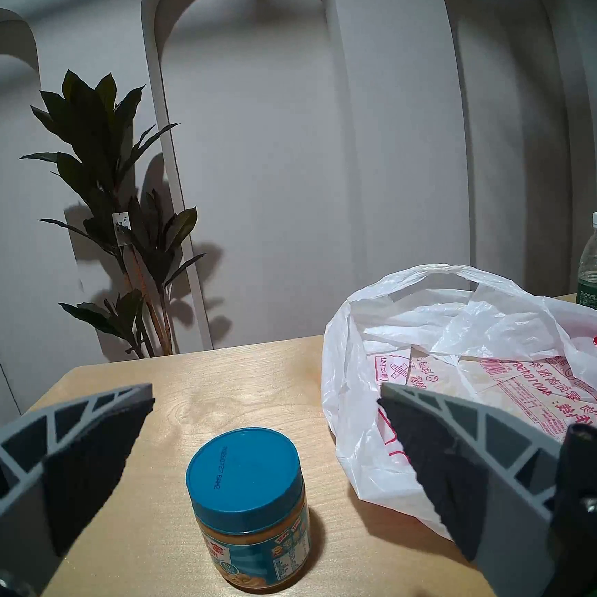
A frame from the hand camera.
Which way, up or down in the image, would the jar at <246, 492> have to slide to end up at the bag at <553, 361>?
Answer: Up
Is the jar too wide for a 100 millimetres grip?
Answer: No
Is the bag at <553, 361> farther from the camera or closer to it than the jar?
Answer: Farther
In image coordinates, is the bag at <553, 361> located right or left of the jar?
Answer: Right
